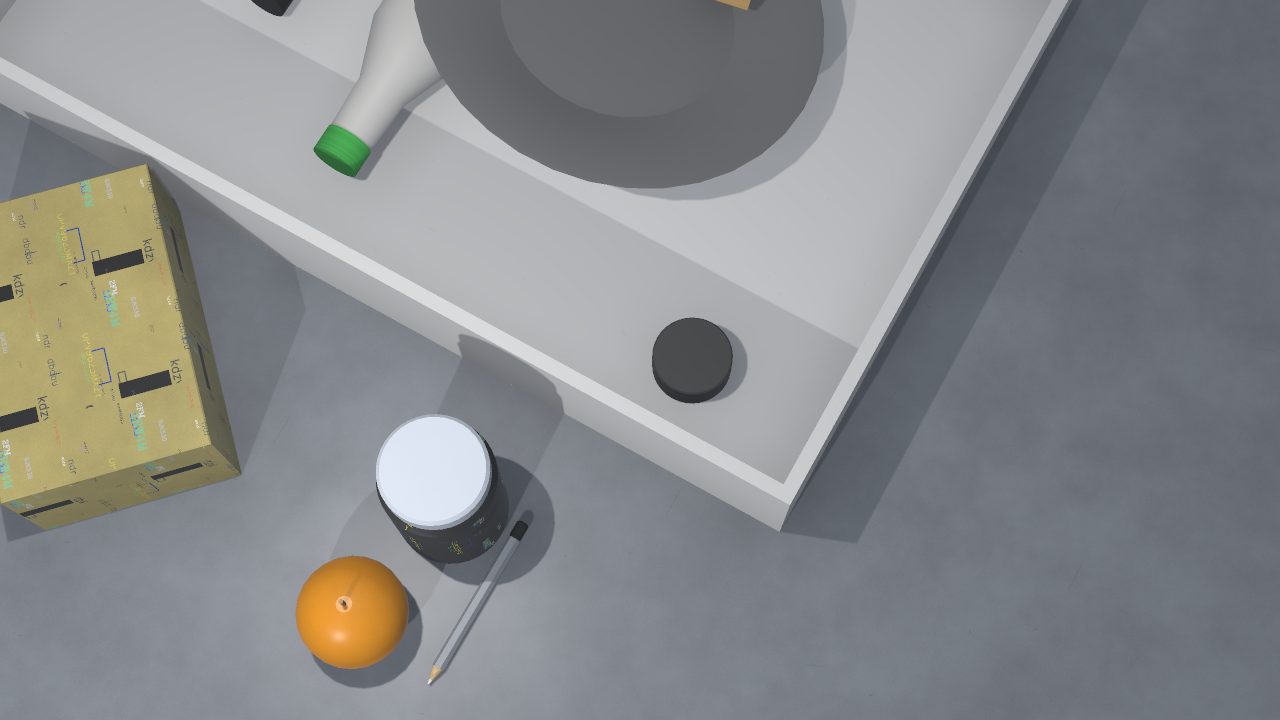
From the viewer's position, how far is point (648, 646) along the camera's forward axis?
0.99 m

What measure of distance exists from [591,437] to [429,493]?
0.15m

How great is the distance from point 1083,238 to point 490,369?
0.37 meters

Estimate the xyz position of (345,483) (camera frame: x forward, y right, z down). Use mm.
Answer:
(1022, -174, 73)

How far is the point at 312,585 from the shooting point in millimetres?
954

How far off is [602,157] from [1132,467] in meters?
0.36

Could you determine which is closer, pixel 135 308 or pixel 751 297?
pixel 135 308

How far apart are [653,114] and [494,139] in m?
0.11

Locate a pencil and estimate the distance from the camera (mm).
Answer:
(478,599), 995 mm

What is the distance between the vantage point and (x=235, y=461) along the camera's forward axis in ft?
3.33

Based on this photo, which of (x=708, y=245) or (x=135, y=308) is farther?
(x=708, y=245)

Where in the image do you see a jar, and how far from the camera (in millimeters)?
[442, 488], 913 millimeters

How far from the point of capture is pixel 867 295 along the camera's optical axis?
3.452ft

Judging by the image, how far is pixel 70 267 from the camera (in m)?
0.98

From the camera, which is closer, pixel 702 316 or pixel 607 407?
pixel 607 407

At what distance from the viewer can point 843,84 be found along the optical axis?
3.586 ft

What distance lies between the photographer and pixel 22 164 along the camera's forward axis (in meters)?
1.08

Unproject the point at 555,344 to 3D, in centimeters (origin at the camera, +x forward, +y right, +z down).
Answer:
(104.4, -5.1, -0.9)

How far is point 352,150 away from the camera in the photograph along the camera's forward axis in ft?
3.40
